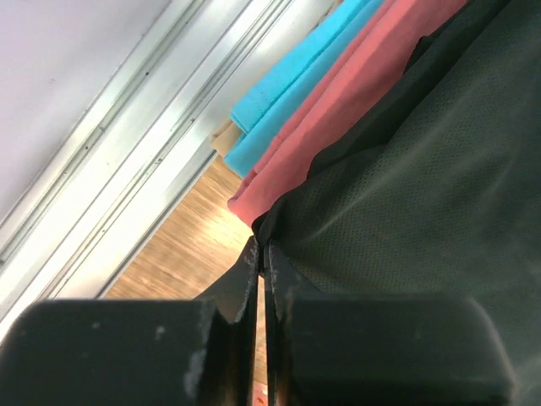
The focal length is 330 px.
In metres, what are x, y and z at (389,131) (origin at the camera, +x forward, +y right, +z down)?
(0.148, 0.053, -0.033)

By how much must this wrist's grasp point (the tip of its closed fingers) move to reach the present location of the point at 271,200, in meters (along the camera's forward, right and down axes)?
(0.013, 0.004, -0.020)

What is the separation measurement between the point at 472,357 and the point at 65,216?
0.794 feet

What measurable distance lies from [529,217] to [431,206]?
69 mm

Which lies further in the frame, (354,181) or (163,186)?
(163,186)

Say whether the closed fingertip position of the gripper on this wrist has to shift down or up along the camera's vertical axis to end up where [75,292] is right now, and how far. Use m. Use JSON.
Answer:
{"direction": "down", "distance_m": 0.042}

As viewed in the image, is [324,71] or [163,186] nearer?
[324,71]

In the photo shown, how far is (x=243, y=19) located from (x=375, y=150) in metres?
0.131

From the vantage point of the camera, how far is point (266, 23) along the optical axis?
21.0 cm

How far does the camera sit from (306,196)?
14.6cm

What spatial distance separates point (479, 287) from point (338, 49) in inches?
5.96

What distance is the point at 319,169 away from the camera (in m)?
0.152

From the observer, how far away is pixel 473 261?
180 millimetres

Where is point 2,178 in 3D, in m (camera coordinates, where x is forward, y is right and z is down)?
(0.197, -0.162, -0.016)

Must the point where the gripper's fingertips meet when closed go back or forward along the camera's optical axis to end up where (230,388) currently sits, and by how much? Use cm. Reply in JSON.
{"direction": "back", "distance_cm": 9.4}

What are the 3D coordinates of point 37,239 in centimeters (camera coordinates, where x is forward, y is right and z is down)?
(21.7, -15.4, 2.3)

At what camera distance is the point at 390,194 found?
15.1 cm

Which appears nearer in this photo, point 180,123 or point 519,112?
point 519,112

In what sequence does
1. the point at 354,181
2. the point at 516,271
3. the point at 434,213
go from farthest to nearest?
the point at 516,271 → the point at 434,213 → the point at 354,181

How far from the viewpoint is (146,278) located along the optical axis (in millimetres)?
224

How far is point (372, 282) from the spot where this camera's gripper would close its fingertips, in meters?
0.057

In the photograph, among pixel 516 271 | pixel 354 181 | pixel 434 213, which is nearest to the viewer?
pixel 354 181

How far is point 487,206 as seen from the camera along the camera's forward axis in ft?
0.563

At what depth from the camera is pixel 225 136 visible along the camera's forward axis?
0.638 ft

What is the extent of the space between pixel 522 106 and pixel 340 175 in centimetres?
9.5

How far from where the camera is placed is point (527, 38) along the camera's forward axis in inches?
5.46

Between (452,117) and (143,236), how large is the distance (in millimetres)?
193
